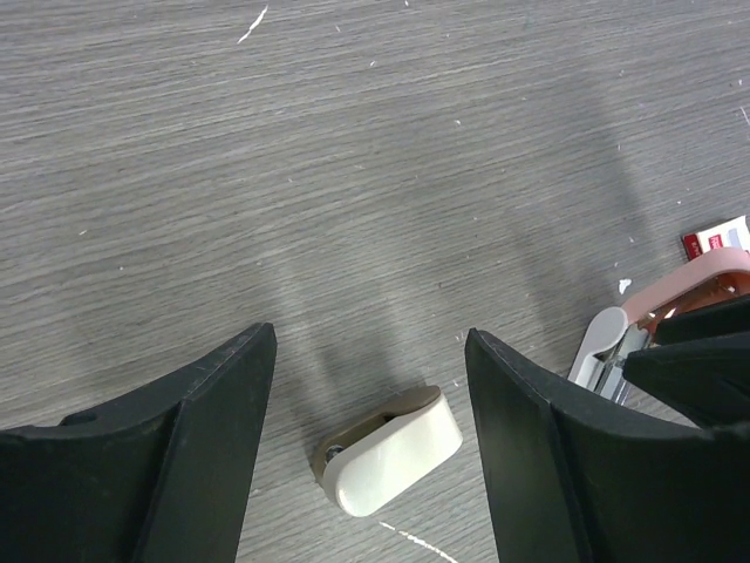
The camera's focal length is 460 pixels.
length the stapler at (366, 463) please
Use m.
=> 0.061 meters
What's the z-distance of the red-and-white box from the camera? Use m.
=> 0.268 meters
